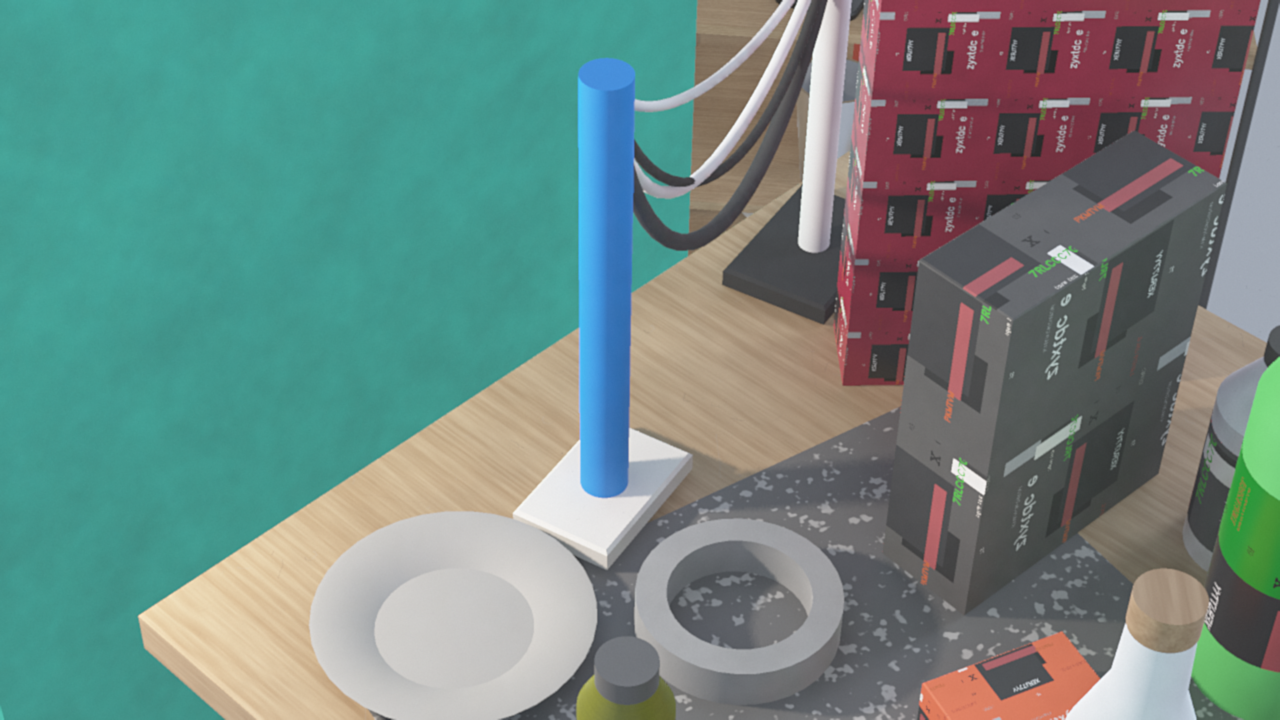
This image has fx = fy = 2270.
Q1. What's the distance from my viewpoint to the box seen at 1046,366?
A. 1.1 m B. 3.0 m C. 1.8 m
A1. A

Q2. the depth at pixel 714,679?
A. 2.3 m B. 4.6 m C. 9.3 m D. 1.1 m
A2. D

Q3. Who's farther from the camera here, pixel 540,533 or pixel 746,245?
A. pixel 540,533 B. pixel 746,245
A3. B

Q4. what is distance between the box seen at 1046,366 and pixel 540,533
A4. 0.3 m

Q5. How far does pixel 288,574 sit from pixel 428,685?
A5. 0.1 m

